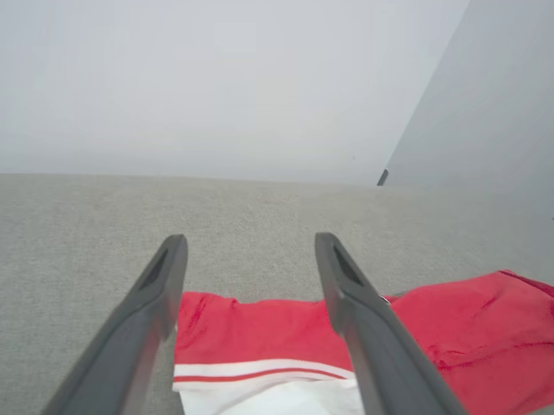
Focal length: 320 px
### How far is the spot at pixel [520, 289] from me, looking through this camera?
35.7 centimeters

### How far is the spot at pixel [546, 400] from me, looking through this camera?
30.4 centimeters

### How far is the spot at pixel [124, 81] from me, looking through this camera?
51.4 centimeters

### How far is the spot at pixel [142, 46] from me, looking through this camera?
48.7 centimeters

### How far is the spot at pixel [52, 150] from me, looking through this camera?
55.3 centimeters

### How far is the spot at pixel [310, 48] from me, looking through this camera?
55.3 centimeters

